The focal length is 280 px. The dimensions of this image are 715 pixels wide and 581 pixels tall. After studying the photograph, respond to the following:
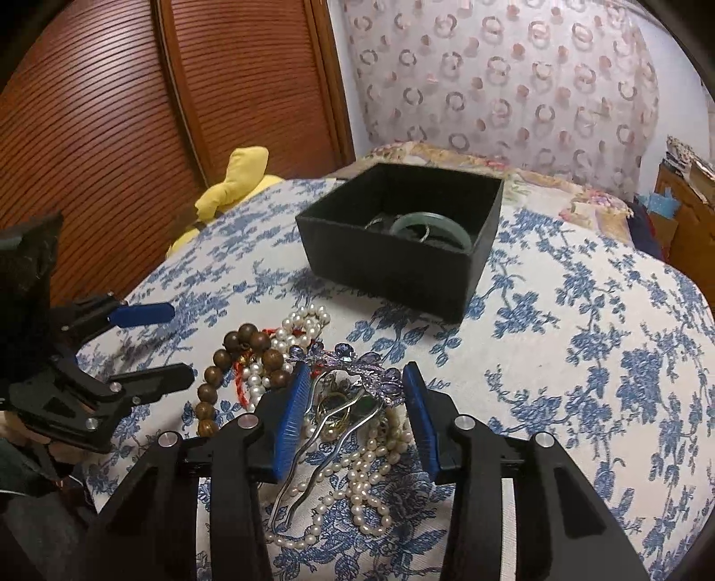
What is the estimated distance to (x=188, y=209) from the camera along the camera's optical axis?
515 millimetres

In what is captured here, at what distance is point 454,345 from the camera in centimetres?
16.1

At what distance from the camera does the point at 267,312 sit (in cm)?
20.9

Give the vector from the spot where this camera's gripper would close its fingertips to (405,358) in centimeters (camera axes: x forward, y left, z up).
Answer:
(3.2, -2.8, 0.3)

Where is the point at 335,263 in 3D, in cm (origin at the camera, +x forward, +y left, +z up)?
(20.0, 1.5, 2.8)

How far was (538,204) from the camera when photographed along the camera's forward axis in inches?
31.86

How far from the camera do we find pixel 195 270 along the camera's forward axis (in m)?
0.280

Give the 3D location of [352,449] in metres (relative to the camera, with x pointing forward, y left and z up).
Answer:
(0.127, 0.002, -0.076)

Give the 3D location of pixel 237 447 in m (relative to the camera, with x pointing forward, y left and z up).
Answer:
(0.064, 0.033, -0.041)

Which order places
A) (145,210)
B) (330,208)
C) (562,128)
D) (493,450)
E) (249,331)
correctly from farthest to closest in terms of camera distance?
(562,128)
(145,210)
(330,208)
(249,331)
(493,450)

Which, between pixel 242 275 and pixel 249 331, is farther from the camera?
pixel 242 275

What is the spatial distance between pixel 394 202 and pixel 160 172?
0.784 m

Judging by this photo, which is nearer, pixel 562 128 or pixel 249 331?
pixel 249 331

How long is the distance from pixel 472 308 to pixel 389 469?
0.388ft

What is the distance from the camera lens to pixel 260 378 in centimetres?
15.3

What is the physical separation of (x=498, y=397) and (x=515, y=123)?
6.631 feet

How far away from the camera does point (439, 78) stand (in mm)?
1389

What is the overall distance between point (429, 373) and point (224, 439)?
0.117 meters

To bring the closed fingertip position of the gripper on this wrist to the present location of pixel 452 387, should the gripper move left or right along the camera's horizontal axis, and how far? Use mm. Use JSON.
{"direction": "right", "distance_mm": 53}

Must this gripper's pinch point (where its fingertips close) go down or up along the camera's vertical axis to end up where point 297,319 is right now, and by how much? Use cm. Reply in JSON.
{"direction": "up", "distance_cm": 2.4}

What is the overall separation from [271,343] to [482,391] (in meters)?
0.130

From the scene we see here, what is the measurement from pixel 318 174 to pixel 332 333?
3.909 feet

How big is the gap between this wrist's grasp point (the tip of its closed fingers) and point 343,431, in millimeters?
32

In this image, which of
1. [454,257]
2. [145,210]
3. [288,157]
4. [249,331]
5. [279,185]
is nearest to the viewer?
[454,257]

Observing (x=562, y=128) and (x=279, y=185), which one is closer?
(x=279, y=185)

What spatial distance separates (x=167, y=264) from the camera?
0.310 metres

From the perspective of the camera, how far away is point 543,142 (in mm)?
1315
